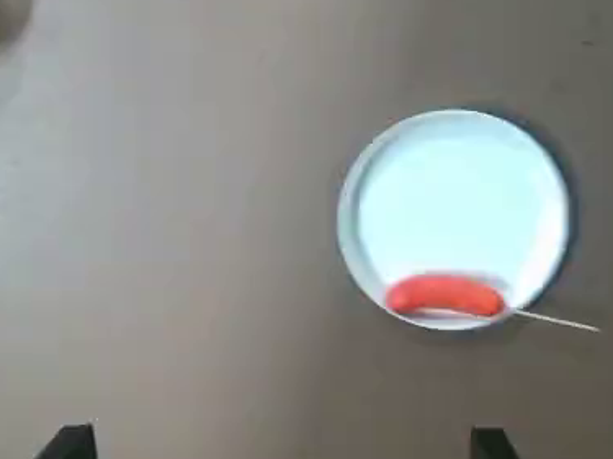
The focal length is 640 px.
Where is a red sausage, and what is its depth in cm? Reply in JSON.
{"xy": [424, 291], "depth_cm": 51.9}
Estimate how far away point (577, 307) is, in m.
0.540
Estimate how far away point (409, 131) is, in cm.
51.8
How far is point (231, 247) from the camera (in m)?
0.553
